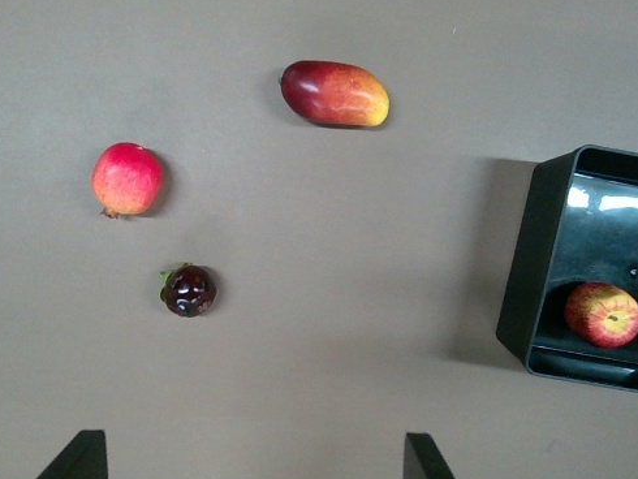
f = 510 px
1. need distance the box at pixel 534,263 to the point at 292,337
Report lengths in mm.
Around 290 millimeters.
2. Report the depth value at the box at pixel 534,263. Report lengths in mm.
Around 566 millimeters.
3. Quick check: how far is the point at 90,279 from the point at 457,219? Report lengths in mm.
Around 454 millimeters.
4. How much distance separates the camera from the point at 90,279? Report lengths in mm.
Around 601 millimeters.
